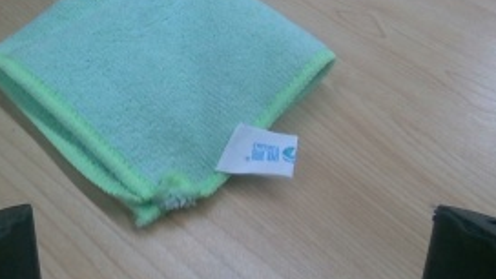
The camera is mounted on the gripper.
**Question:** Which way, right or left, should the towel @ (x=159, y=61) be shifted to be centred horizontally in the image?
Options: left | right
**Answer:** right

**Question:** For the white tag to end up at the towel @ (x=159, y=61), does it shift right or left?
Options: right | left
**Answer:** left

**Question:** Against the towel @ (x=159, y=61), is the white tag down or up in the picture?
Options: down | up
**Answer:** down

**Question:** Is the white tag too wide to fit in the gripper, which opens to 1.2 inches?
Options: No | Yes
**Answer:** No

